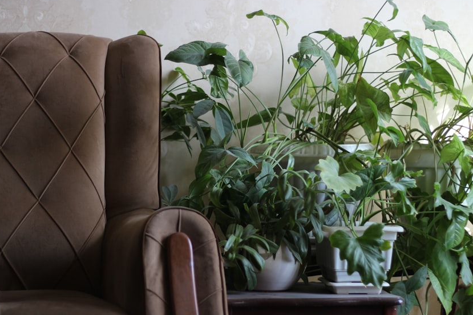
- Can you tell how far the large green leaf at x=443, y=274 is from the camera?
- 225.8cm
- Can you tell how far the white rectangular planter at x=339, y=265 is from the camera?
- 210.6cm
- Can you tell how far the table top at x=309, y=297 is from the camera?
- 205.9cm
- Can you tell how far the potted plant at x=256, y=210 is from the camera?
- 217.2cm
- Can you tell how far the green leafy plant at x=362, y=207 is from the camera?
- 220.5cm
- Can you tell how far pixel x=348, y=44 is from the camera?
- 244.2cm
